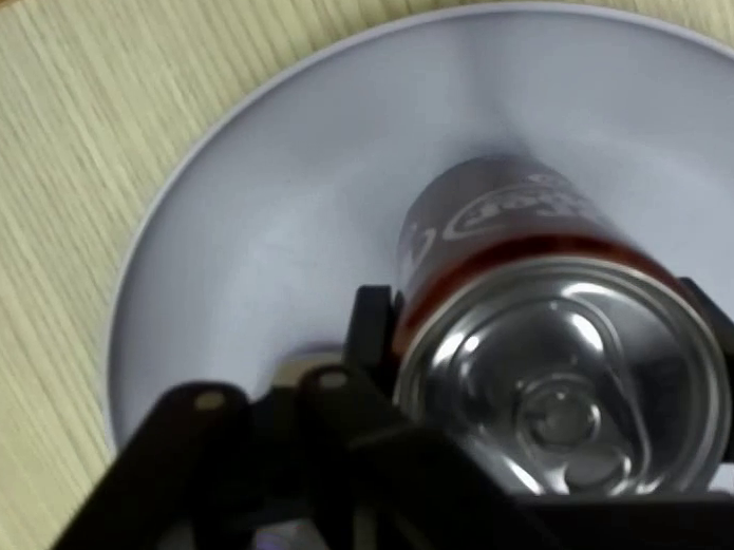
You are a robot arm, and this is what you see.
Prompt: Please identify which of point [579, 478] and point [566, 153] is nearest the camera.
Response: point [579, 478]

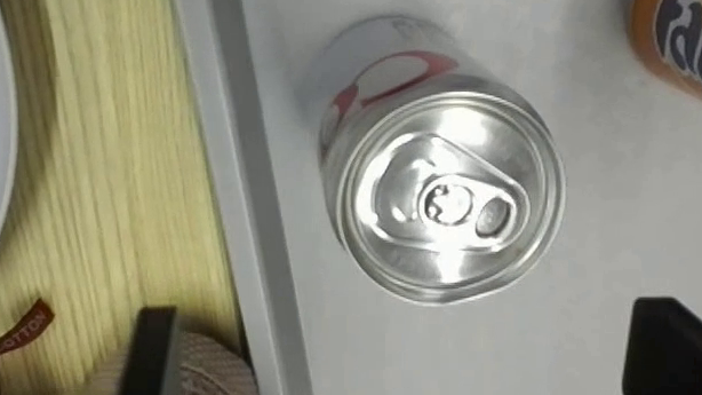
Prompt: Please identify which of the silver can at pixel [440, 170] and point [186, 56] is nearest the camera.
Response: the silver can at pixel [440, 170]

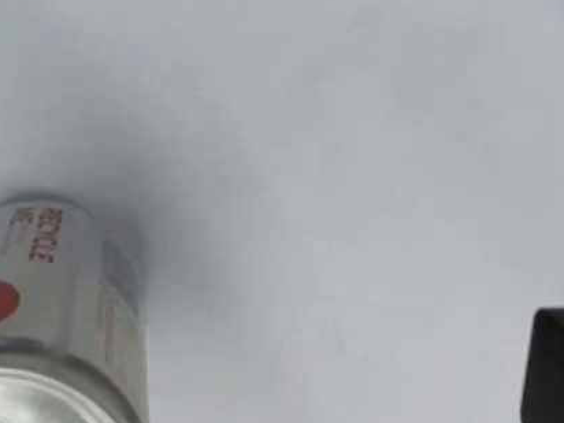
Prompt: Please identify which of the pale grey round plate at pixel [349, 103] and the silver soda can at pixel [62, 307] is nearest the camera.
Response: the silver soda can

